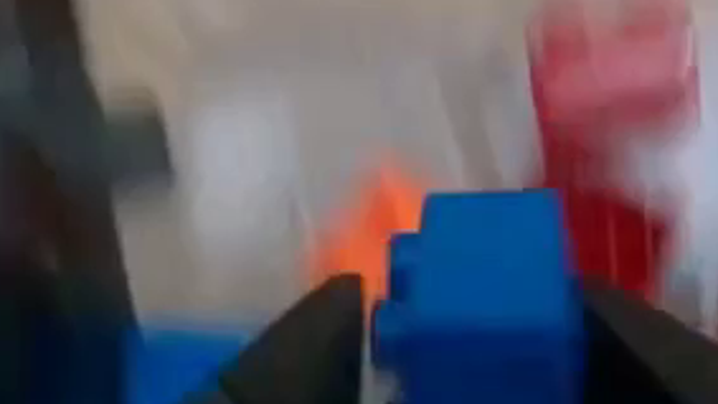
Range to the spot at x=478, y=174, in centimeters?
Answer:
20.0cm from the camera.
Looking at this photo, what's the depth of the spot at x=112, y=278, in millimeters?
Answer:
I'd estimate 225mm.
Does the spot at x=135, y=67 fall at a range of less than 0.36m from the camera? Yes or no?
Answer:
yes
